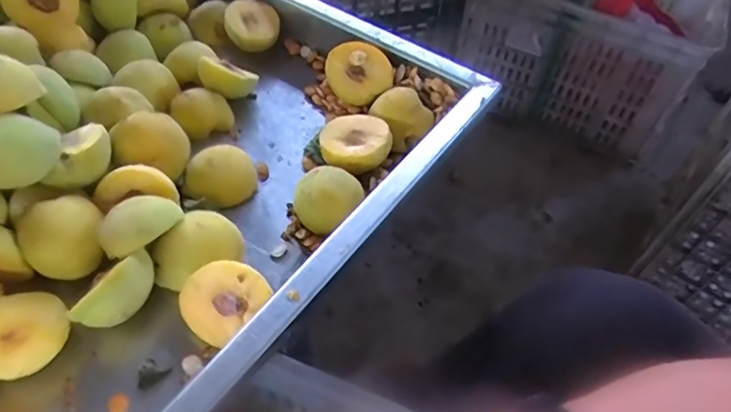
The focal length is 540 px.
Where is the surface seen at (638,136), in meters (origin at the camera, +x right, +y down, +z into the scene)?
(0.515, -0.132, 1.027)

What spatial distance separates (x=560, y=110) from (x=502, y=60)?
0.491 ft

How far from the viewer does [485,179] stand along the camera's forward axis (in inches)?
38.88

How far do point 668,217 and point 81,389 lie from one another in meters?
0.888

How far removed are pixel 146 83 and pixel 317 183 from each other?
0.204 meters

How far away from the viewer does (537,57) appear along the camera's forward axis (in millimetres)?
993

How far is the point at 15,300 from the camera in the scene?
1.171 feet

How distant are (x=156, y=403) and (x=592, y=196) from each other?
826 millimetres

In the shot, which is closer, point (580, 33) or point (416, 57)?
point (416, 57)

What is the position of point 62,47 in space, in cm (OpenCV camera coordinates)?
(-28.8, -15.1, 51.6)

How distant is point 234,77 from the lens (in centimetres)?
51.6

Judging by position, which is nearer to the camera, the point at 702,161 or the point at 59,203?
the point at 59,203

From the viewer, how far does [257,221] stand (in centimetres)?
45.2

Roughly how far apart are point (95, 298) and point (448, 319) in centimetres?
55.8

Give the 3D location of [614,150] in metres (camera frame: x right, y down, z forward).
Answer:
(0.474, -0.106, 1.033)

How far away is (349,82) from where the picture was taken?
51.5 cm

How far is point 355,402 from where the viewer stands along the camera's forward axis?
0.485 meters

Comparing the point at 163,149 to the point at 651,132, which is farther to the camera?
the point at 651,132

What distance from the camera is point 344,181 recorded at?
44.0 cm

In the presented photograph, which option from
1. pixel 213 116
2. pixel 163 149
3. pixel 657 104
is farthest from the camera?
pixel 657 104

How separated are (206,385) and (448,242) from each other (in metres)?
0.658

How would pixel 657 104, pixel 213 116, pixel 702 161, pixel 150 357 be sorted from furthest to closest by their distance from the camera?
pixel 657 104 > pixel 702 161 > pixel 213 116 > pixel 150 357

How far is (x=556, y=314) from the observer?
368 mm
